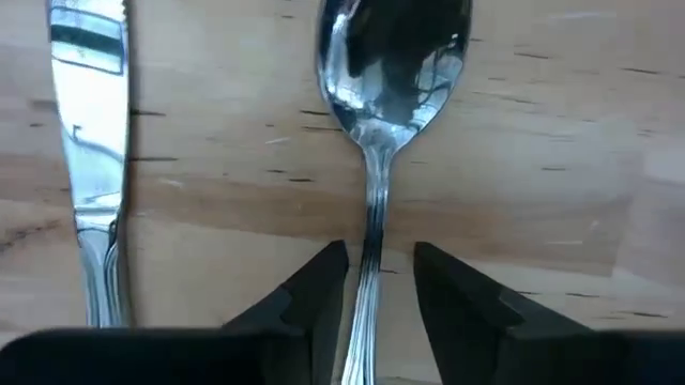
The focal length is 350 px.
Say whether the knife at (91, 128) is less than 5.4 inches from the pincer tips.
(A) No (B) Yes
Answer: B
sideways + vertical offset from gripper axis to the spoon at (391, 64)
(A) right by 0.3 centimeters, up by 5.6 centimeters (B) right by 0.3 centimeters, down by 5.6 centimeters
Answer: A
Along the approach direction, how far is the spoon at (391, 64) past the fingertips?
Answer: 0.9 centimeters
